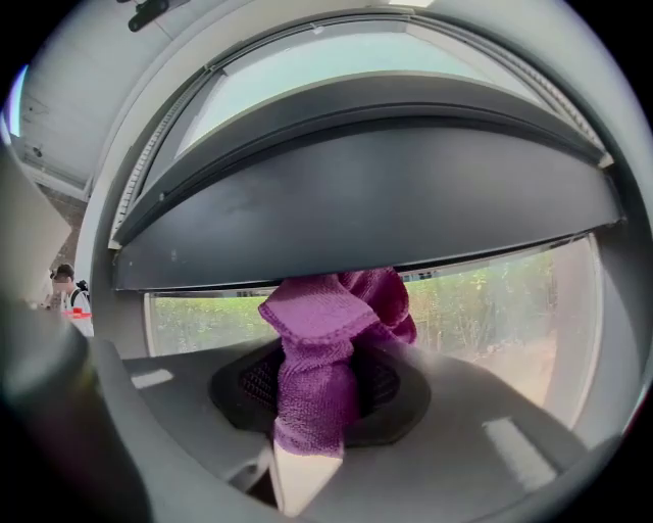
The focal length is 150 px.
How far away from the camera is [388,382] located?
67 millimetres

